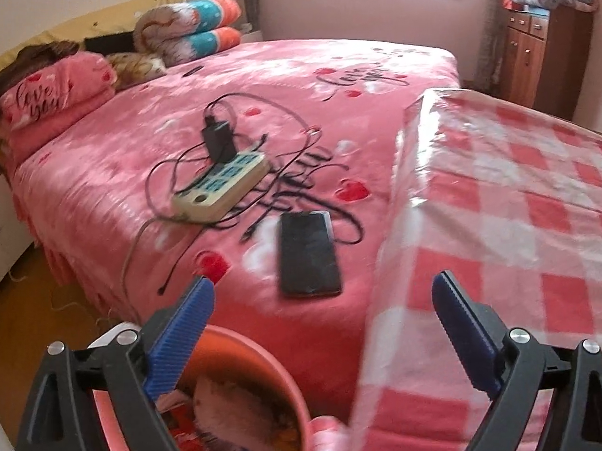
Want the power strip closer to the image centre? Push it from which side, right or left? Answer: left
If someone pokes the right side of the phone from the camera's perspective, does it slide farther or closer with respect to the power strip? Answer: closer
